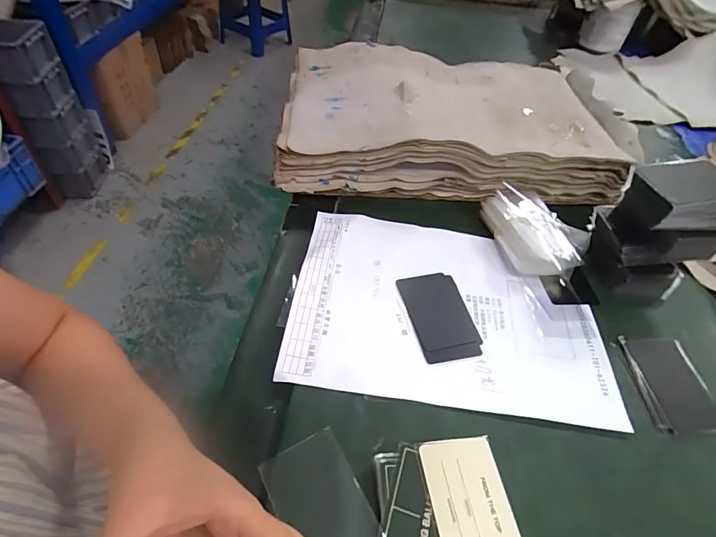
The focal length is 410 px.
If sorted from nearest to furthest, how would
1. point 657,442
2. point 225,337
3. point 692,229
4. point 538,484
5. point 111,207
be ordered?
point 538,484 < point 657,442 < point 692,229 < point 225,337 < point 111,207

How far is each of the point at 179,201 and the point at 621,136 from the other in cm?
149.3

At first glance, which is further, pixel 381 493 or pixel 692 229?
pixel 692 229

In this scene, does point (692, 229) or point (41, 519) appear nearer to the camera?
point (41, 519)

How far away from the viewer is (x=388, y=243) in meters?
0.447

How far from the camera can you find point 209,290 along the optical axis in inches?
53.13

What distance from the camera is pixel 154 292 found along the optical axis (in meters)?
1.317

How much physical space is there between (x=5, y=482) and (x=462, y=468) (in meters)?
0.278

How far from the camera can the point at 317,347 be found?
1.183 feet

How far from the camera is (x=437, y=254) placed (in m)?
0.446

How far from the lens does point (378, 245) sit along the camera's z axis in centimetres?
44.2

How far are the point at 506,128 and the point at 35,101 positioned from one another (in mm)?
1435

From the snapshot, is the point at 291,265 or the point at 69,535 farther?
the point at 291,265

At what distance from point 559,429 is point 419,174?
29.8 cm

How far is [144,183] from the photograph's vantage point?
165.0cm

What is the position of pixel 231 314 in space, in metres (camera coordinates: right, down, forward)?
(-0.399, 0.146, 1.297)

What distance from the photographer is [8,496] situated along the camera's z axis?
22.8 centimetres

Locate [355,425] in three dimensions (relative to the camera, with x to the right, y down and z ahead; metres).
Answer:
(-0.002, 0.122, 0.318)

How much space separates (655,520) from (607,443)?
2.14 inches

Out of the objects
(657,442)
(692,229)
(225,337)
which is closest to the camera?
(657,442)

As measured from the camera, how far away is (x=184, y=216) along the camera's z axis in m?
1.550

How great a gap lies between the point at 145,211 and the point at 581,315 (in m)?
1.530

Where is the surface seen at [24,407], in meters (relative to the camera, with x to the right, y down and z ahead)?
(-0.220, 0.092, 0.269)
